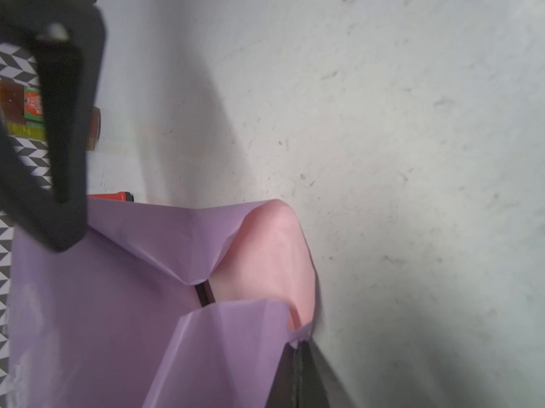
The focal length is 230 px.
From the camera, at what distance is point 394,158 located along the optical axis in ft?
0.234

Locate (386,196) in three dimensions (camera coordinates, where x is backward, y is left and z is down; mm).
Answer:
(-73, -38, -2)

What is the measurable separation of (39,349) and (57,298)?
17 mm

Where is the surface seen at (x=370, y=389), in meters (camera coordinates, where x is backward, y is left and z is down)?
(-0.076, -0.035, 0.062)

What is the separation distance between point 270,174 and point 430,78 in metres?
0.068

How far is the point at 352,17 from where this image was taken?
3.26 inches

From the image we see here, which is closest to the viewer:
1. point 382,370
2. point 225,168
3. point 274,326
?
point 382,370

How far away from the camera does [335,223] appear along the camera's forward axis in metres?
0.087

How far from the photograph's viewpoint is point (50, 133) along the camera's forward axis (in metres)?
0.089

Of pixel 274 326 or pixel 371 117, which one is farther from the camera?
pixel 274 326

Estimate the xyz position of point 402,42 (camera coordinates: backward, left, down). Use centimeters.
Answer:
(-7.1, -4.1, -4.7)

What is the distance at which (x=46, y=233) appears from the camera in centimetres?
8.8

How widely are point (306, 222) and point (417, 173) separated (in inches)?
1.76

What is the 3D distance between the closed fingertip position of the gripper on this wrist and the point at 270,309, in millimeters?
18

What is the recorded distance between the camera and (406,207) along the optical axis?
68mm

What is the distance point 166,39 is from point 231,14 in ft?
0.327

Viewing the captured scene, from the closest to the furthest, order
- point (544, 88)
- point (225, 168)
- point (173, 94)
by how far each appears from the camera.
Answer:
point (544, 88)
point (225, 168)
point (173, 94)

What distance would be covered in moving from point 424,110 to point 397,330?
0.065 meters

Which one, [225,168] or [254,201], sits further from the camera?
[225,168]

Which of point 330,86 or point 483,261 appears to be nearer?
point 483,261

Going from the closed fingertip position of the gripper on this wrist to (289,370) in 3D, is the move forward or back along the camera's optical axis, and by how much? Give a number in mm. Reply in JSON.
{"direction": "back", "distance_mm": 20}

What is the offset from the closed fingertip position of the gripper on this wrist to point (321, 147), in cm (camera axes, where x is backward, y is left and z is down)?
(0.0, -1.4, -7.7)

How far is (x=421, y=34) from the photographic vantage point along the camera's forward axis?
67mm

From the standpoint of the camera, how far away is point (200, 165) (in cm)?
16.1

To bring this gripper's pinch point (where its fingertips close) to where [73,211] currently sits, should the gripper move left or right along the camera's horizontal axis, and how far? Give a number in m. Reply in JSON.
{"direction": "left", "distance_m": 0.082}

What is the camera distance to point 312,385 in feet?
0.208
